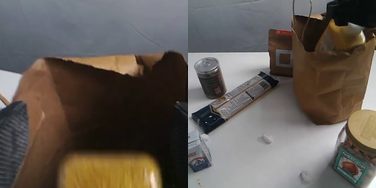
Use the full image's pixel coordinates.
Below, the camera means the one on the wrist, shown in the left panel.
[INFO] approach-axis distance from the jaw tips to the brown paper bag seen at x=102, y=98: 16.9 centimeters.
[INFO] the brown paper bag seen at x=102, y=98 lateral position vs fingertips: Right: 0.8 centimeters.
